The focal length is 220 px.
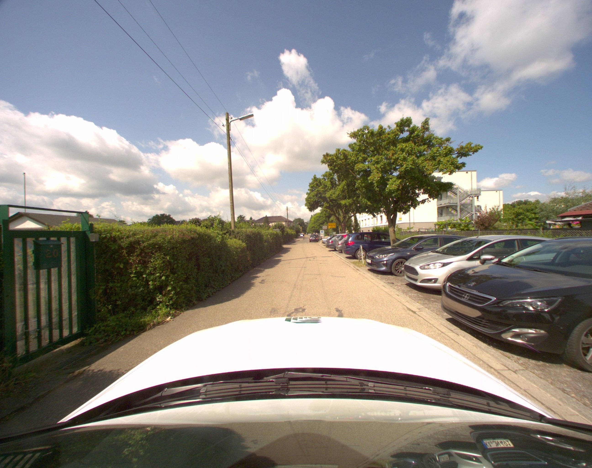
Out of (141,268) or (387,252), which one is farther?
(387,252)

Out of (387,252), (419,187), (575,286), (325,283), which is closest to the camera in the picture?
(575,286)

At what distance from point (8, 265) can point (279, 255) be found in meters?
14.1

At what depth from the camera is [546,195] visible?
45.4ft

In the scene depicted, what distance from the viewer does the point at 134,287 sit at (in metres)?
4.29

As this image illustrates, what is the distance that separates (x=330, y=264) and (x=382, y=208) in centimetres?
373

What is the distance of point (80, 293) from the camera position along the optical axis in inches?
143

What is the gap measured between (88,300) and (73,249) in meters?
0.86

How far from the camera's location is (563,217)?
9.11m

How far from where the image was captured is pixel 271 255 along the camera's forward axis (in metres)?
16.0

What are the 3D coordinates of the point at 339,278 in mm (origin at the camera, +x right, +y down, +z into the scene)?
(1355, 1553, 7664)

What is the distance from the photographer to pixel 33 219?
1206cm

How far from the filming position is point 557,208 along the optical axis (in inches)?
508

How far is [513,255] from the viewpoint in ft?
13.2

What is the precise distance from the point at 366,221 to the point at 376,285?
6049 centimetres

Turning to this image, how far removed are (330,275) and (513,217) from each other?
2879 centimetres

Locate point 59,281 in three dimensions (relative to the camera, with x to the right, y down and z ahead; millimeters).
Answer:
(-3599, 718, 3310)

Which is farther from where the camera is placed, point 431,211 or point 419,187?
point 431,211

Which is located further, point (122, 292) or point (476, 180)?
point (476, 180)

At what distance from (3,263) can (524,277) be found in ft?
21.7

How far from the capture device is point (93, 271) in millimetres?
3747

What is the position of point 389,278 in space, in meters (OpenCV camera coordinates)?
(3.06, 1.54, 7.62)

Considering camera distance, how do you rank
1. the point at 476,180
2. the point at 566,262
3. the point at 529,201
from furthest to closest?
1. the point at 476,180
2. the point at 529,201
3. the point at 566,262
